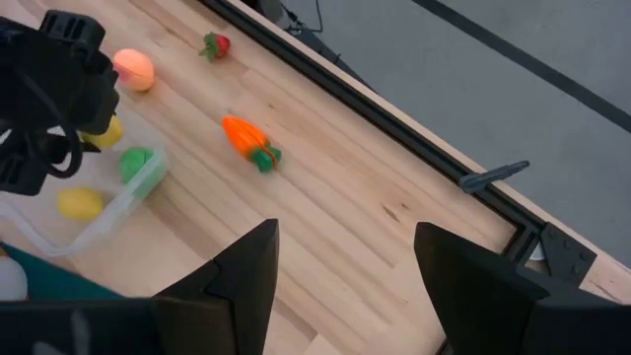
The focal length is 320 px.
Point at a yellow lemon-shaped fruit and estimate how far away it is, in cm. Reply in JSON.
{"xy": [80, 201], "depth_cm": 38.5}
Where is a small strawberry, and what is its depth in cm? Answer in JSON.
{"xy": [215, 40], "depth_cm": 44.6}
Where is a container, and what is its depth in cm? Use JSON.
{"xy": [62, 236], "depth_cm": 40.9}
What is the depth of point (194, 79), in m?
0.465
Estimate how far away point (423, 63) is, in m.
1.385
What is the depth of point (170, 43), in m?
0.483
